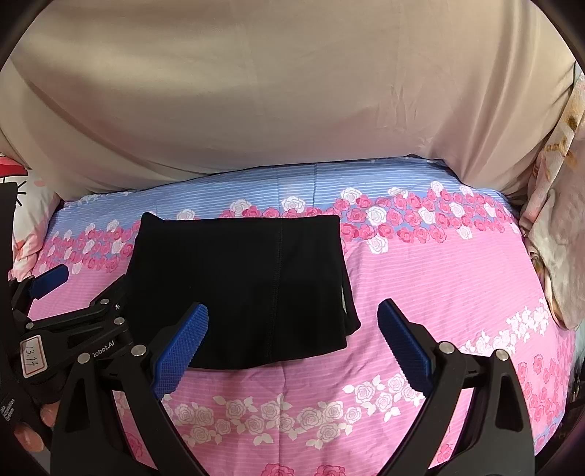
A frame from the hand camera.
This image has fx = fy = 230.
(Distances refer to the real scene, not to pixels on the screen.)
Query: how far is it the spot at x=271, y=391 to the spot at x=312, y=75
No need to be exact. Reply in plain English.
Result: Straight-line distance, the spot at x=271, y=391 to the spot at x=312, y=75: 0.35 m.
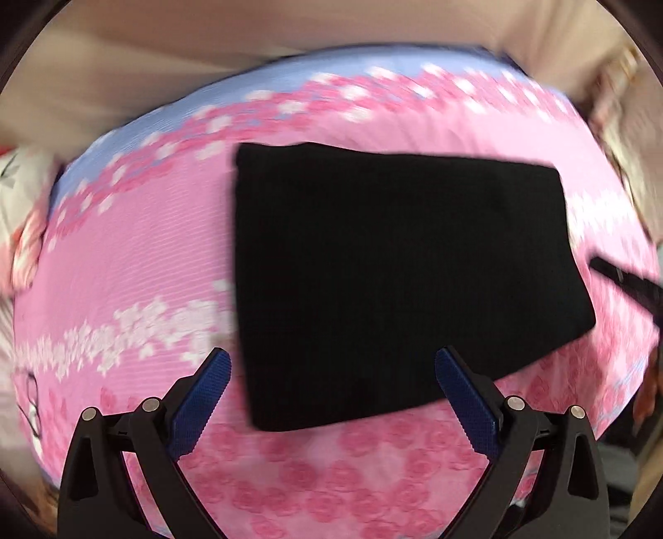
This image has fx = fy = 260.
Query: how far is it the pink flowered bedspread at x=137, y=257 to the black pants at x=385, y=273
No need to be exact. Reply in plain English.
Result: Straight-line distance, the pink flowered bedspread at x=137, y=257 to the black pants at x=385, y=273: 0.27 m.
